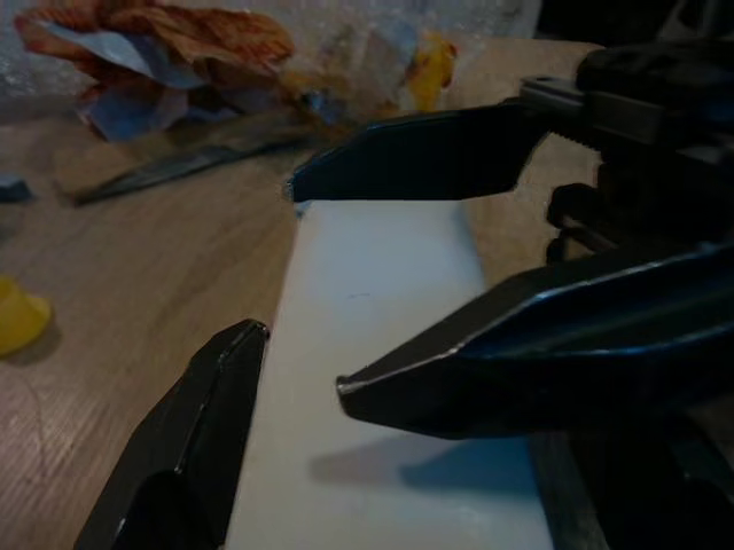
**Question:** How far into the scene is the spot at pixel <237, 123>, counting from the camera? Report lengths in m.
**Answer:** I'd estimate 0.273 m.

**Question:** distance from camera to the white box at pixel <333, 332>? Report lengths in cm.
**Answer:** I'd estimate 8.8 cm.

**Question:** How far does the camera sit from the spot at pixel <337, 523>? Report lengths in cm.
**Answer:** Roughly 6.3 cm from the viewpoint.

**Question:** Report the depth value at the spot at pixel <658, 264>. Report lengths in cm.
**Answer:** Approximately 6.1 cm.

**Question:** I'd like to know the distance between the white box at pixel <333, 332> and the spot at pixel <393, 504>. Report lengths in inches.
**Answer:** That's roughly 1.3 in.

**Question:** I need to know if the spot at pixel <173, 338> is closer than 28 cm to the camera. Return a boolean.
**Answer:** True

